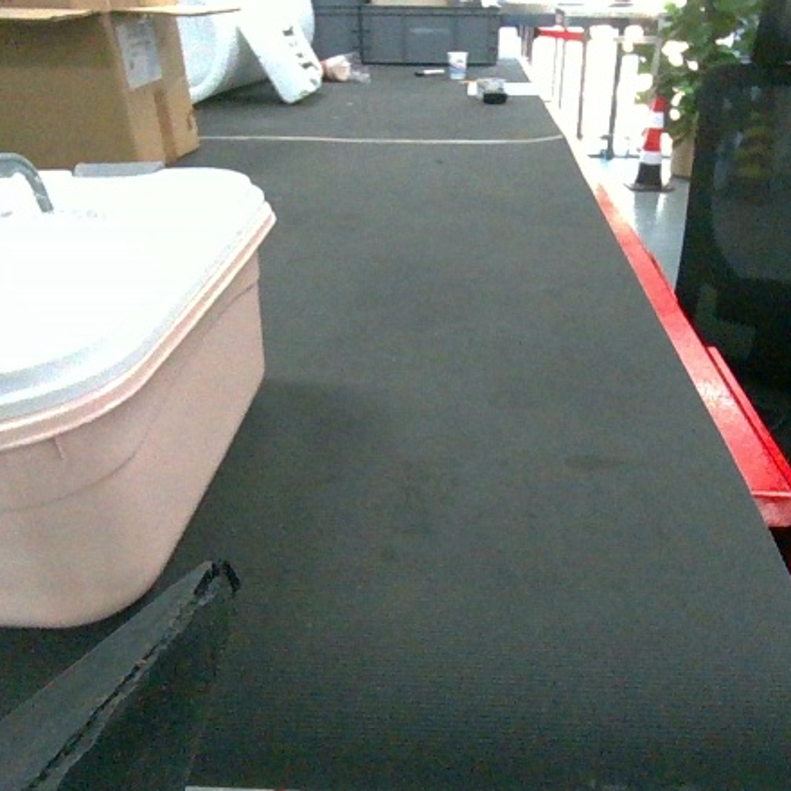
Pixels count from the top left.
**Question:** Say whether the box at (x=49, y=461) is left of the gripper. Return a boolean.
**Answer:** true

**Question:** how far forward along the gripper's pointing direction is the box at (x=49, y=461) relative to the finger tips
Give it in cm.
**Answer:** approx. 16.4 cm

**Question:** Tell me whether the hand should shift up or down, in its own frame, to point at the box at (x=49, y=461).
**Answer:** down

